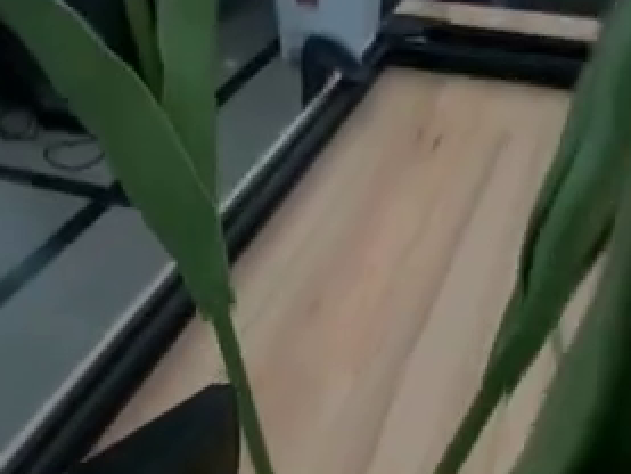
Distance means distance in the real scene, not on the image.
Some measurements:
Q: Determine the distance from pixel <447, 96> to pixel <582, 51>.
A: 6 in.
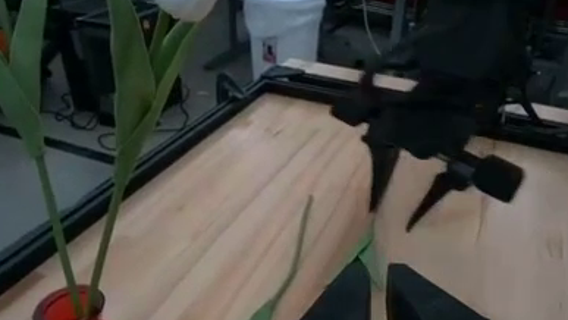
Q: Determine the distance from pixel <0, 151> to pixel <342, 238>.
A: 90 in.
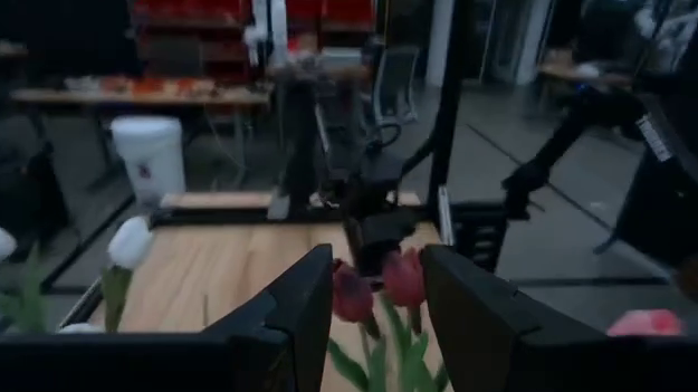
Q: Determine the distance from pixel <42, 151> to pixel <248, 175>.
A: 56 in.
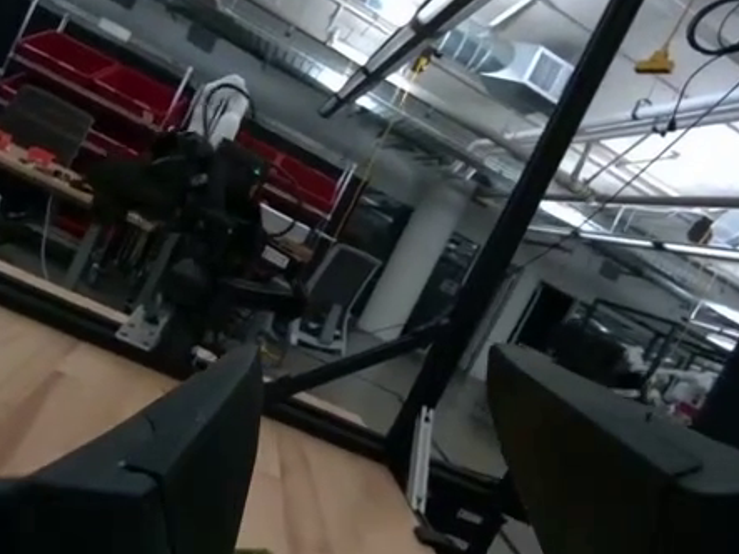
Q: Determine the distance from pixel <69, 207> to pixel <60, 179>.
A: 16 in.
